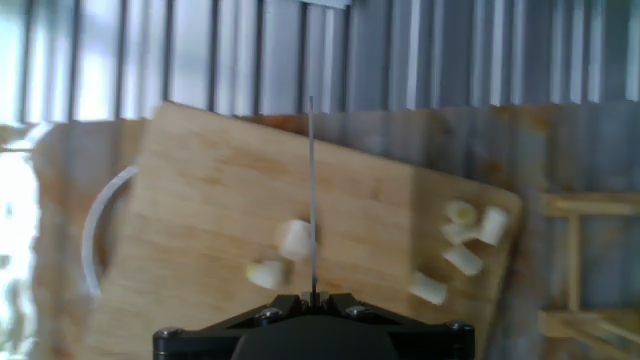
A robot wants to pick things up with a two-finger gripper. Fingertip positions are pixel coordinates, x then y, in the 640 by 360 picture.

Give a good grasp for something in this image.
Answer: [[484, 253], [495, 195]]

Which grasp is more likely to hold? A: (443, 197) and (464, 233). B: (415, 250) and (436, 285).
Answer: A

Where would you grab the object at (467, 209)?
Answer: [[454, 235], [461, 189]]

